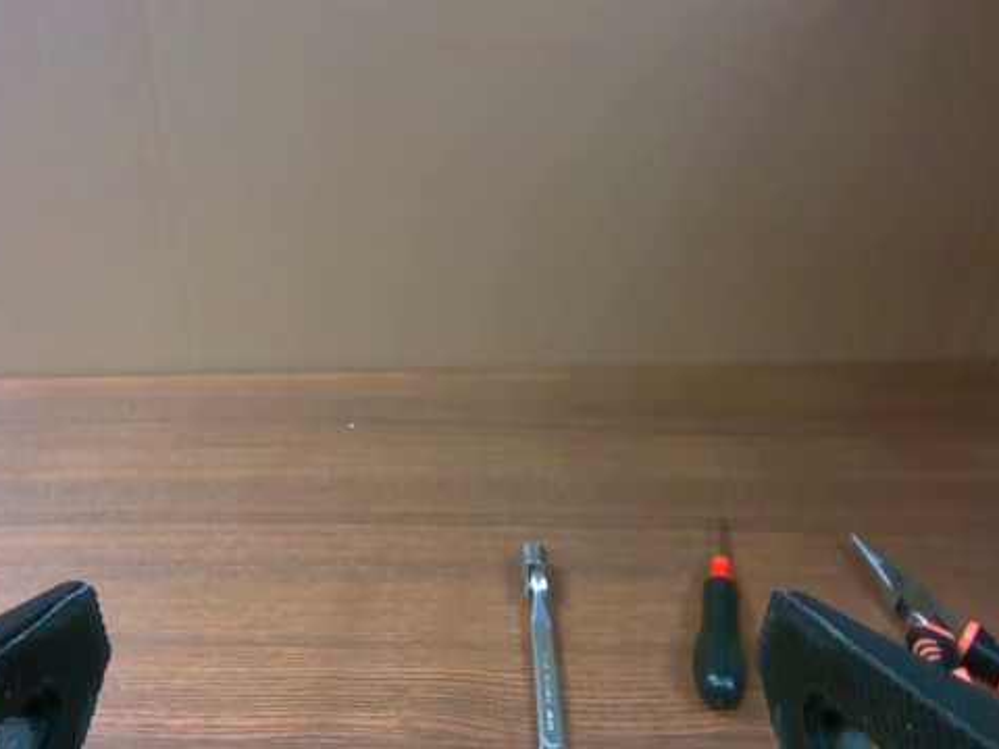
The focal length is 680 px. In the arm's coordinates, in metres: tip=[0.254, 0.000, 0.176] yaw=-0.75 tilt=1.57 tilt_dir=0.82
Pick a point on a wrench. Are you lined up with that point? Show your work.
Wrench: at (535, 558)
Going straight down, the gripper lands: below the image
Error right in the image ≈ 0.053 m
Error up in the image ≈ 0.223 m
Image right, in the arm's axes = (cos(yaw), sin(yaw)) = (cos(-0.75), sin(-0.75)) = (0.732, -0.682)
Image up, in the arm's axes = (-sin(yaw), cos(yaw)) = (0.682, 0.732)
Move = error right · image right + error up · image up = 0.053 · (0.732, -0.682) + 0.223 · (0.682, 0.732) = (0.191, 0.127) m
Target = tip + move = (0.254, 0.000) + (0.191, 0.127) = (0.445, 0.127) m
Distance to move = √(0.191² + 0.127²) = 0.229 m
Lined up (within 0.02 m)? 0.229 ≥ 0.02, so no
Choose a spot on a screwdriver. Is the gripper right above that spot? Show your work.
Screwdriver: at (716, 658)
Going straight down, the gripper lands: below the image
Error right in the image ≈ 0.126 m
Error up in the image ≈ 0.151 m
Image right, in the arm's axes = (cos(yaw), sin(yaw)) = (cos(-0.75), sin(-0.75)) = (0.732, -0.682)
Image up, in the arm's axes = (-sin(yaw), cos(yaw)) = (0.682, 0.732)
Move = error right · image right + error up · image up = 0.126 · (0.732, -0.682) + 0.151 · (0.682, 0.732) = (0.195, 0.025) m
Target = tip + move = (0.254, 0.000) + (0.195, 0.025) = (0.449, 0.025) m
Distance to move = √(0.195² + 0.025²) = 0.197 m
Lined up (within 0.02 m)? 0.197 ≥ 0.02, so no
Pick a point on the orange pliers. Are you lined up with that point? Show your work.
Orange pliers: at (975, 656)
Going straight down, the gripper lands: below the image
Error right in the image ≈ 0.248 m
Error up in the image ≈ 0.157 m
Image right, in the arm's axes = (cos(yaw), sin(yaw)) = (cos(-0.75), sin(-0.75)) = (0.732, -0.682)
Image up, in the arm's axes = (-sin(yaw), cos(yaw)) = (0.682, 0.732)
Move = error right · image right + error up · image up = 0.248 · (0.732, -0.682) + 0.157 · (0.682, 0.732) = (0.289, -0.054) m
Target = tip + move = (0.254, 0.000) + (0.289, -0.054) = (0.543, -0.054) m
Distance to move = √(0.289² + (-0.054)²) = 0.294 m
Lined up (within 0.02 m)? 0.294 ≥ 0.02, so no
